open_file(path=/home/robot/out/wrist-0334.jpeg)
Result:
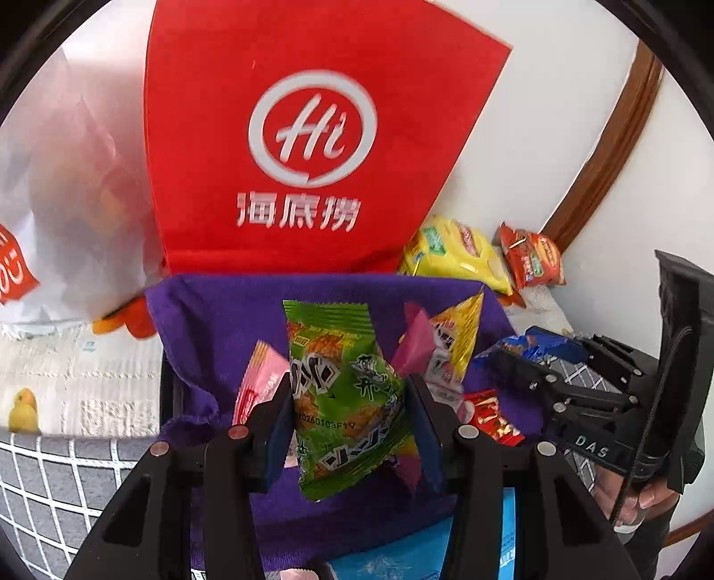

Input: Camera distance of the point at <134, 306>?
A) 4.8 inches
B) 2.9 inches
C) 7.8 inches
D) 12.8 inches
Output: C
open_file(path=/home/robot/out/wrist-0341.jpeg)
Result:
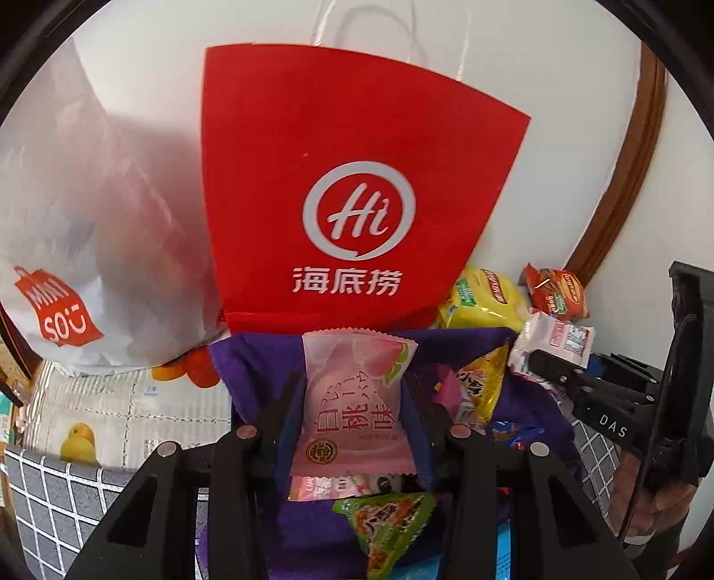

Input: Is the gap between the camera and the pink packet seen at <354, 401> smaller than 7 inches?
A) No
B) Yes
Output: B
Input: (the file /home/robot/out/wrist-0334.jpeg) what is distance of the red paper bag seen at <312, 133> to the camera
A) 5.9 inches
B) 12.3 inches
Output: A
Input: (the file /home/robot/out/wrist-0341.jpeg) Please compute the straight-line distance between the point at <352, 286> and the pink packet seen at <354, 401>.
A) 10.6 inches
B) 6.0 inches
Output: B
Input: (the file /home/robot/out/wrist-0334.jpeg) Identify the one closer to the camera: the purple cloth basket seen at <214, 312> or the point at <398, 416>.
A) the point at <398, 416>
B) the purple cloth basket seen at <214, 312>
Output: A
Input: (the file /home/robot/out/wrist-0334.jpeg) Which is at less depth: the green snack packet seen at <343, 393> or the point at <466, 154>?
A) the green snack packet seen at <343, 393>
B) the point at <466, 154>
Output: A
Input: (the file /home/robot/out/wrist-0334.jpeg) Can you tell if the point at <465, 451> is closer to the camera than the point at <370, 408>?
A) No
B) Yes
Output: B
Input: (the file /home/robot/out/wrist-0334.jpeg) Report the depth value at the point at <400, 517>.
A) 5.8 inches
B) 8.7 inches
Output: A
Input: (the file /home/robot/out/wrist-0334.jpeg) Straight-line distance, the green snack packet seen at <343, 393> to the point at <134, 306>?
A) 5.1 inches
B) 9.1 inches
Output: B
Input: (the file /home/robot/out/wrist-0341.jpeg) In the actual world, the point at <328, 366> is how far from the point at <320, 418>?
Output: 0.9 inches
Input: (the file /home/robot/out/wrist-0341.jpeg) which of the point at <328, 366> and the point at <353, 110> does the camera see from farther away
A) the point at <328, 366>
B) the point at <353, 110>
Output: B
